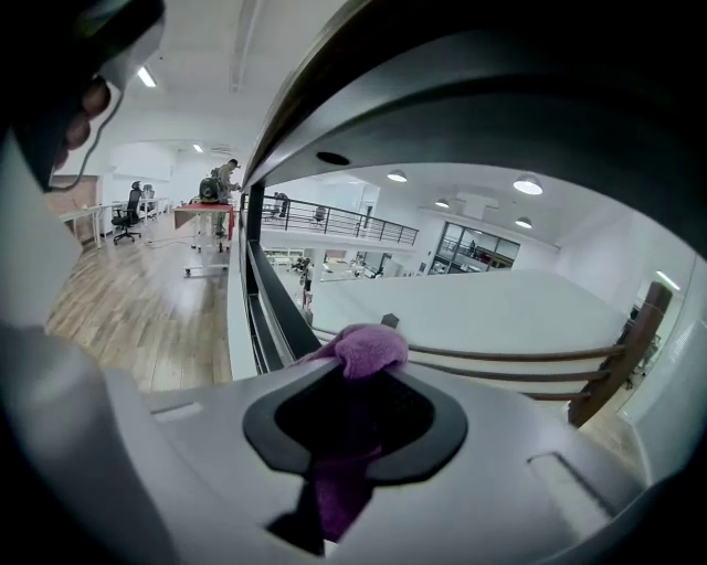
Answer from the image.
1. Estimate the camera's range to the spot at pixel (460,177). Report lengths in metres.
approximately 4.692 metres
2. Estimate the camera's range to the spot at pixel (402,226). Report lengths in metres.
approximately 7.332 metres
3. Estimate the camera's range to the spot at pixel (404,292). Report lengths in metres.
approximately 1.820 metres
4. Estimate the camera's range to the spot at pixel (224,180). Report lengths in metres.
approximately 1.938 metres
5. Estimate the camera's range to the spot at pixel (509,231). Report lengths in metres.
approximately 4.799 metres
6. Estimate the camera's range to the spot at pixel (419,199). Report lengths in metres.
approximately 7.306 metres
